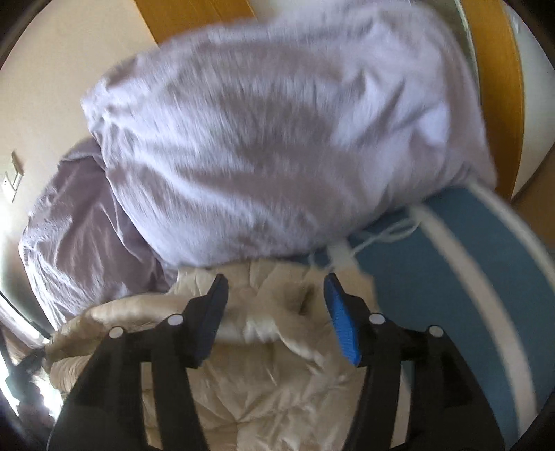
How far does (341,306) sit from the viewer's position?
88 mm

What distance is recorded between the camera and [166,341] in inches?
2.36

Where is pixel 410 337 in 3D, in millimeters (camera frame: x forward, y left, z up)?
(63, -53, -44)

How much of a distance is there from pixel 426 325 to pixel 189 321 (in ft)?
0.66

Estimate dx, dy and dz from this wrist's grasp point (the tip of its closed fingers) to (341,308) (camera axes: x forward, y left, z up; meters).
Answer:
(-0.041, -0.028, -0.001)

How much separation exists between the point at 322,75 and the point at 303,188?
123 mm

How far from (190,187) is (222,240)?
68 mm

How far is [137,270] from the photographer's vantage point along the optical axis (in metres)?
0.30

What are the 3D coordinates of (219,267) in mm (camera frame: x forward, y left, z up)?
(268, 75, -54)

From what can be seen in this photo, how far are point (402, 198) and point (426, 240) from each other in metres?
0.06

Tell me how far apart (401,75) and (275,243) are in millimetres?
251

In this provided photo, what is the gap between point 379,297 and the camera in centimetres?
19.4

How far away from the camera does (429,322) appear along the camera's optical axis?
0.15 meters

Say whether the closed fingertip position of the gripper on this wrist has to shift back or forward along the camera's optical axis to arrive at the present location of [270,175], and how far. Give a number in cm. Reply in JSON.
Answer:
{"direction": "forward", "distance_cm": 7.9}

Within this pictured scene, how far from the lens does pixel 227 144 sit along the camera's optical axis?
0.18 meters

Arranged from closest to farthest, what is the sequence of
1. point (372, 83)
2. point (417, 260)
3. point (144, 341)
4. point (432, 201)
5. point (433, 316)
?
point (144, 341)
point (433, 316)
point (372, 83)
point (417, 260)
point (432, 201)

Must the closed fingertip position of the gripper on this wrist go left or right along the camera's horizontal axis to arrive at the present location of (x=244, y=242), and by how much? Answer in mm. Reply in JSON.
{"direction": "left", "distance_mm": 38}

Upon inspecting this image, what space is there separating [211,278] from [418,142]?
31.9cm

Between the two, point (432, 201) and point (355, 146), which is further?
point (432, 201)

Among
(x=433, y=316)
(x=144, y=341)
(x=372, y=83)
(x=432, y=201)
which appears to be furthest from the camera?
(x=432, y=201)

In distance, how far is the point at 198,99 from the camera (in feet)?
0.55

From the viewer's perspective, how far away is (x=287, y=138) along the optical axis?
0.656 ft

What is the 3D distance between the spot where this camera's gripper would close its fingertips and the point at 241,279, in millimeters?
131

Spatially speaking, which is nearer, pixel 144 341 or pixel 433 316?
pixel 144 341

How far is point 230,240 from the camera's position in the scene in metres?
0.23

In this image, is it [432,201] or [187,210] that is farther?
[432,201]

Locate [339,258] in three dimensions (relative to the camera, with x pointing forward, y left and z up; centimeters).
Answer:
(25.0, -7.8, -4.0)
